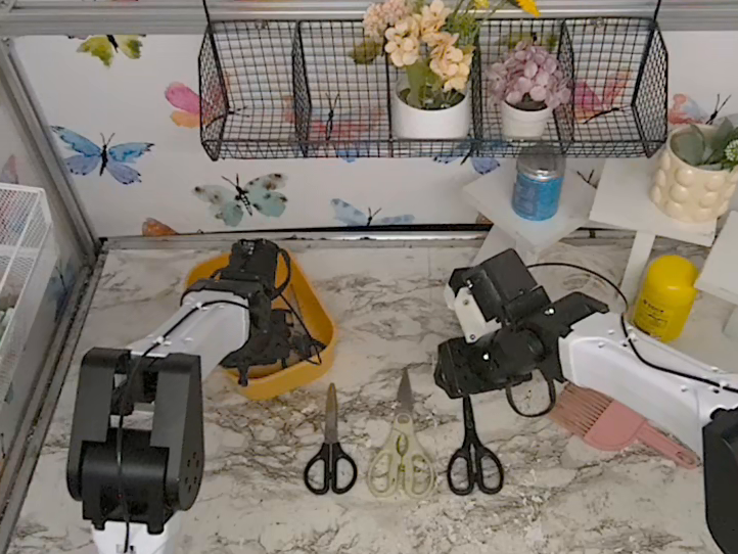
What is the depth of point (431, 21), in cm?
81.9
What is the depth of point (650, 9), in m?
0.942
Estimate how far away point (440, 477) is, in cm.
97.2
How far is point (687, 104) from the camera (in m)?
1.101
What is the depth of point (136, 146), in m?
1.142
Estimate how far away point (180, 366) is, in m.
0.612
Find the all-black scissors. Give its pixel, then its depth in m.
(470, 467), 0.983 m
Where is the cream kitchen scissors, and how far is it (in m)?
(403, 461), 0.983 m
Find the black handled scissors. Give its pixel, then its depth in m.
(333, 466), 0.983 m
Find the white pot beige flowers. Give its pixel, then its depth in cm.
(432, 45), 82.1 cm
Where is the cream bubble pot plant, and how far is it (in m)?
(694, 183), 0.891 m
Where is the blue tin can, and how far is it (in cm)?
(540, 175), 98.4 cm
